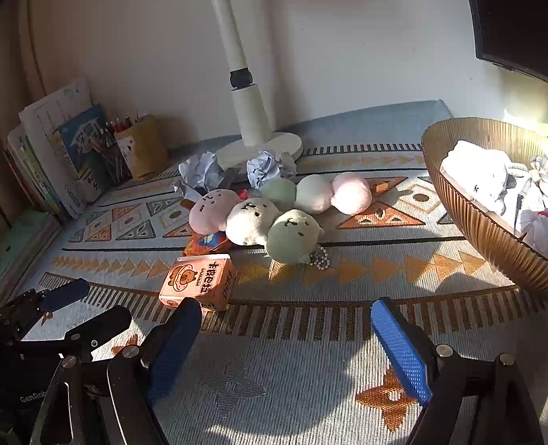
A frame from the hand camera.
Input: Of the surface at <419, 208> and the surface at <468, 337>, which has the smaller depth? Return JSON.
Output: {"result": "surface at <468, 337>"}
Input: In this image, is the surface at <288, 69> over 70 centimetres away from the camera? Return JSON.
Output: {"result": false}
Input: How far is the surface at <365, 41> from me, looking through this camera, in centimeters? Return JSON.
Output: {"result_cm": 30}
